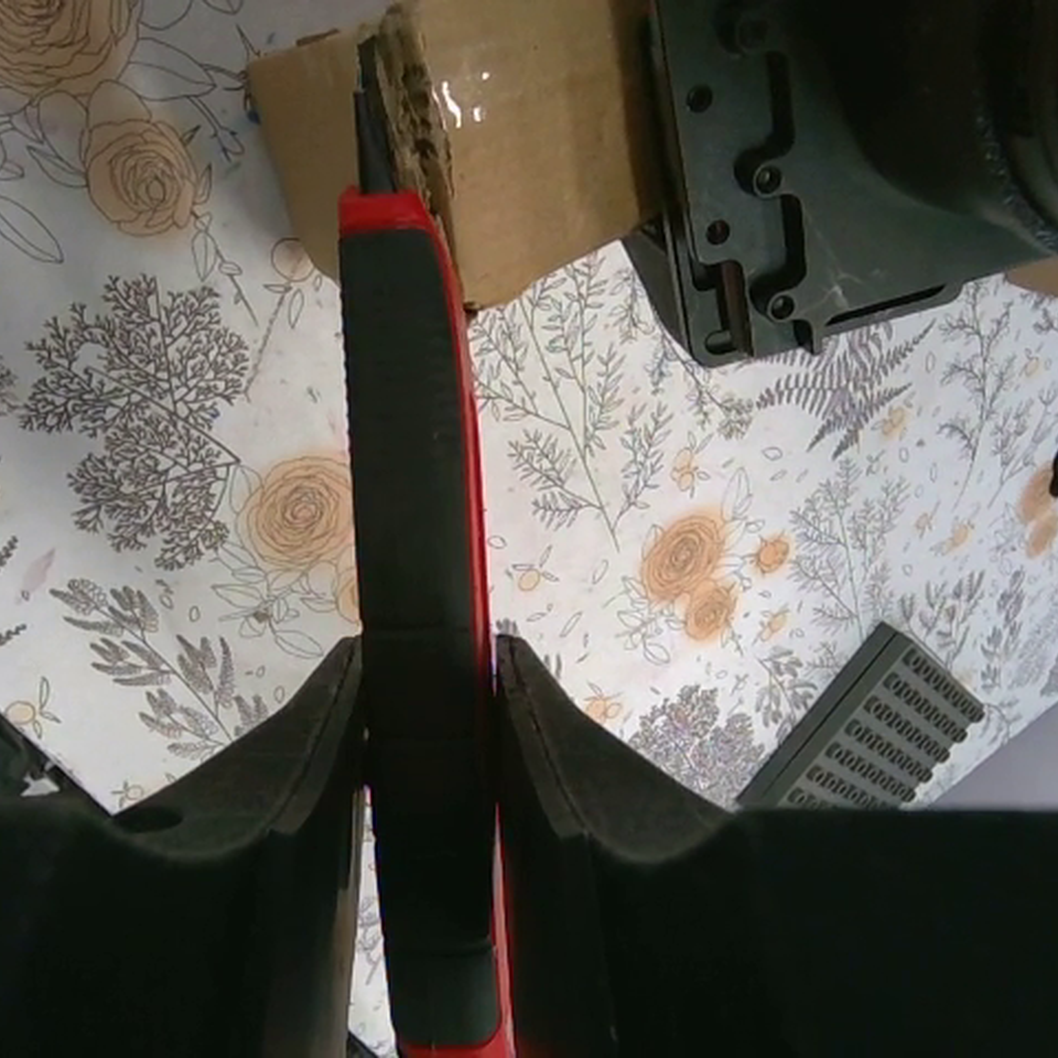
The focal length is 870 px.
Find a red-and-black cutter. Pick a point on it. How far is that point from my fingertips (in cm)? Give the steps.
Where the fingertips would meet: pixel (435, 650), depth ≈ 14.9 cm
Red-and-black cutter: pixel (422, 549), depth ≈ 12.1 cm
Ahead = object depth − fingertip depth = 12.1 − 14.9 = -2.8 cm
Right of the fingertips ≈ -0.2 cm
Down from the fingertips ≈ -1.8 cm
Total distance = √(ahead² + right² + down²) = √((-2.8)² + (-0.2)² + (-1.8)²) = 3.3 cm
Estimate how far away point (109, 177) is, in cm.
20.4
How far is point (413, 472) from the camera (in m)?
0.121
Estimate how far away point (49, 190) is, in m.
0.200
